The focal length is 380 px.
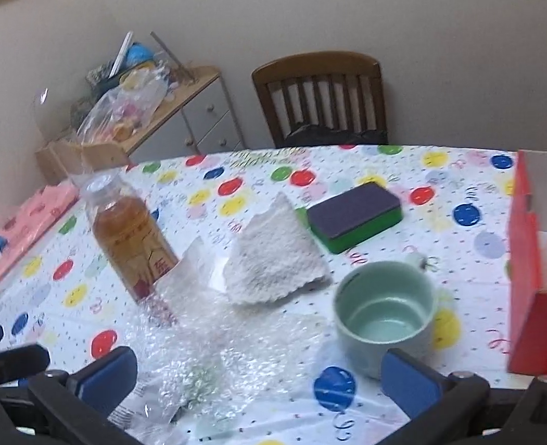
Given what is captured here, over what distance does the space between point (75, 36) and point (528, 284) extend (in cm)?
138.5

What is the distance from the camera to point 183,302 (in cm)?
40.5

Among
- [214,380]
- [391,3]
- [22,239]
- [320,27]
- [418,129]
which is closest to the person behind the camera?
[214,380]

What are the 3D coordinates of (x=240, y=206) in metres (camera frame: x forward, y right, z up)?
(0.595, -0.050, 0.025)

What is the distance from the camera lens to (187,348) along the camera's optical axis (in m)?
0.393

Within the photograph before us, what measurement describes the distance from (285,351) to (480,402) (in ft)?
0.981

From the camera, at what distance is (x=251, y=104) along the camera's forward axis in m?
1.373

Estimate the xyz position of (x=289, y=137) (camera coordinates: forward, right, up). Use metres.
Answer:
(1.295, 0.055, 0.287)

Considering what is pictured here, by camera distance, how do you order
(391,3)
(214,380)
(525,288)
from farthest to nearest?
(391,3), (214,380), (525,288)

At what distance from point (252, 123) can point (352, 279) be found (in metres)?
1.182

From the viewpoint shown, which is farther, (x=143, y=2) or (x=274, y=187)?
(x=143, y=2)

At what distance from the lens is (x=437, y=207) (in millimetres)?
471

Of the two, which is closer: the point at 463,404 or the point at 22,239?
the point at 463,404

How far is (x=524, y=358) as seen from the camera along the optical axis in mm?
257

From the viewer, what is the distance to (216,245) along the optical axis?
53.1 cm

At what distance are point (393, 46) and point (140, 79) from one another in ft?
2.518

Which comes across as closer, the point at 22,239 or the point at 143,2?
the point at 22,239

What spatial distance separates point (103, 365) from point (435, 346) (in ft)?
1.005

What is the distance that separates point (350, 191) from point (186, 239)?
245 millimetres

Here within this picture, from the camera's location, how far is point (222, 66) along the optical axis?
1.304 metres

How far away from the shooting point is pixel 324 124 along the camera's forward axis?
4.300 feet

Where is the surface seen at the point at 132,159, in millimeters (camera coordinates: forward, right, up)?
(907, -345, 160)

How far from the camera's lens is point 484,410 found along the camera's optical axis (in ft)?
0.249
